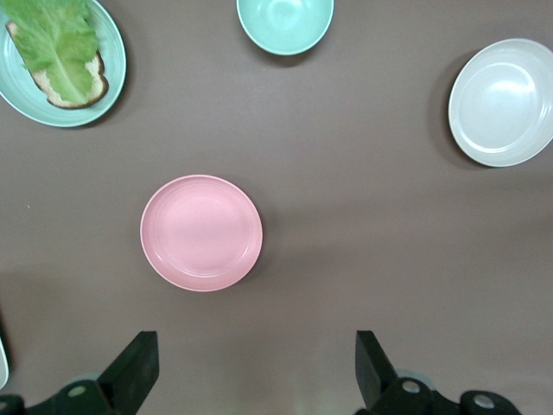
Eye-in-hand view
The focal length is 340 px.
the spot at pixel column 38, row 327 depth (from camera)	59 cm
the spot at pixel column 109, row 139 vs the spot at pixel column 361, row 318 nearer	The spot at pixel column 109, row 139
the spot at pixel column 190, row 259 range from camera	57 cm
